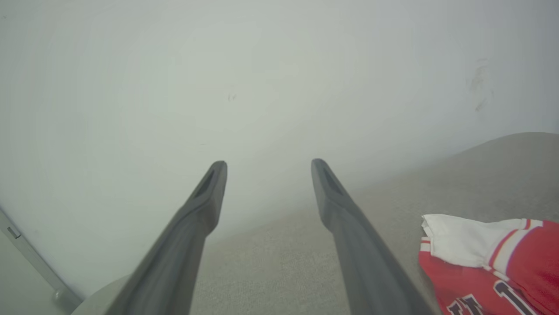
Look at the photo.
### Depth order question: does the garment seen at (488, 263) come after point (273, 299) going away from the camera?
No.

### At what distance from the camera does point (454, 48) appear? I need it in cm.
61.1 centimetres.

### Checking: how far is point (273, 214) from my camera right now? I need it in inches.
25.6 inches.

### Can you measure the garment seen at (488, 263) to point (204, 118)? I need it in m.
0.557 metres.

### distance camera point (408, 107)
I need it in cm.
63.5 centimetres.

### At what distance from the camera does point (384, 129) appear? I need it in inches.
25.2 inches.

